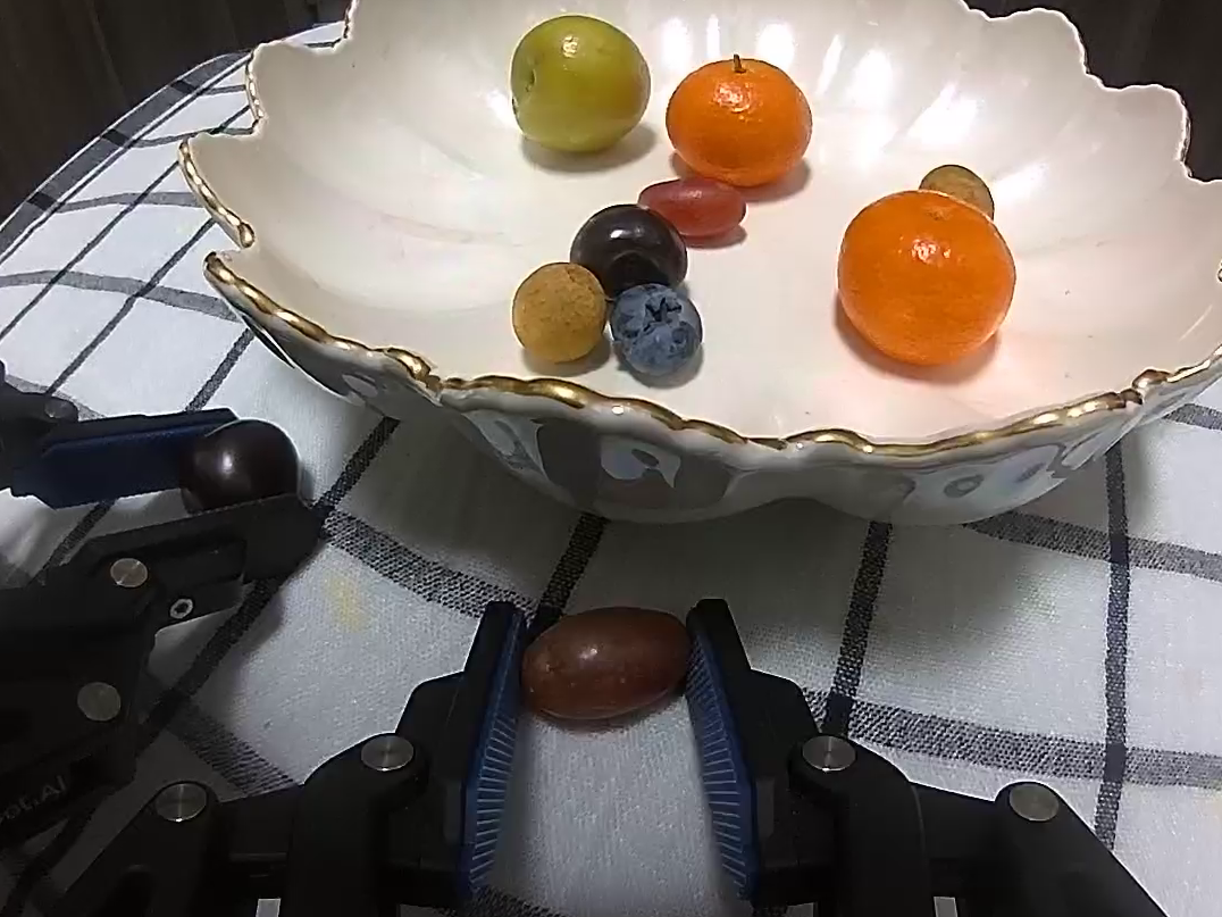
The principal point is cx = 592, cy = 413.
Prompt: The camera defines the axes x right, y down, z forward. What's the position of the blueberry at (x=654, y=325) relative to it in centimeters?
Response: (1.1, -2.4, 15.4)

